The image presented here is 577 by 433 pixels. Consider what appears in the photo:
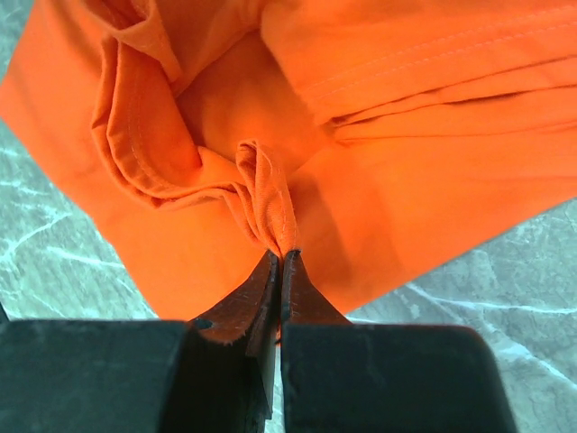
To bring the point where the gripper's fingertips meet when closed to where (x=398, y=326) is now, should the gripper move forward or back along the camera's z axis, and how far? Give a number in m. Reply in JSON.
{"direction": "back", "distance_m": 0.115}

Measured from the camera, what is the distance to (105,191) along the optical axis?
0.741 ft

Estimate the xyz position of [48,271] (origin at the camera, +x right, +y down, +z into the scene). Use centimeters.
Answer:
(-21.9, 5.1, 31.1)

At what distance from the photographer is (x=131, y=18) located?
15.2 cm

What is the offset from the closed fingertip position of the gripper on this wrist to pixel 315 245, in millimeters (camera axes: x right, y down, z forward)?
(17, -1, 49)

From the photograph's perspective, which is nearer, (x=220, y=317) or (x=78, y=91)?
(x=220, y=317)

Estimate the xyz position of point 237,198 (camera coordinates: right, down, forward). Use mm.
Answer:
(-24, -7, 149)

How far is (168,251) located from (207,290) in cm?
3.7

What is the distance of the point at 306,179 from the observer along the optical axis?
0.638 ft

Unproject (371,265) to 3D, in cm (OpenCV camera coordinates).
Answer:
(4.2, 2.8, 19.6)

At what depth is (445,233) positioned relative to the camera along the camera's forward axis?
181 mm

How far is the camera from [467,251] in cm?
18.7

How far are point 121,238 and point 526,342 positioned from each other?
0.256 meters

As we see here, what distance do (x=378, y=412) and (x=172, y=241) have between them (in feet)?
0.708

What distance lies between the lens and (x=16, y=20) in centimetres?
24.7

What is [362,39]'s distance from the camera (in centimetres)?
16.1

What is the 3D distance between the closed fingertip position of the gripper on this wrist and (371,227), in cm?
6.3

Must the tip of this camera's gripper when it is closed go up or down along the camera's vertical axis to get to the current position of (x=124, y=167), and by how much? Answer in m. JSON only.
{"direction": "up", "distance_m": 0.040}

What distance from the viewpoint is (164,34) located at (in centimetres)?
15.0

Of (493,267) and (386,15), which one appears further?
(493,267)

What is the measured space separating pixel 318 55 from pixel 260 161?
2.56 inches

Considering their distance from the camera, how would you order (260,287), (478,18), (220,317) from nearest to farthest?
(220,317), (260,287), (478,18)

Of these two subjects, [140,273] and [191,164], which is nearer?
[191,164]

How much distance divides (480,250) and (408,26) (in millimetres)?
116

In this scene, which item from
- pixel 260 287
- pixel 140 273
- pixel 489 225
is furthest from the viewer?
pixel 140 273

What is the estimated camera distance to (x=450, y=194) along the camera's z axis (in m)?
0.175

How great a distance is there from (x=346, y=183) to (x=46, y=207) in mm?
253
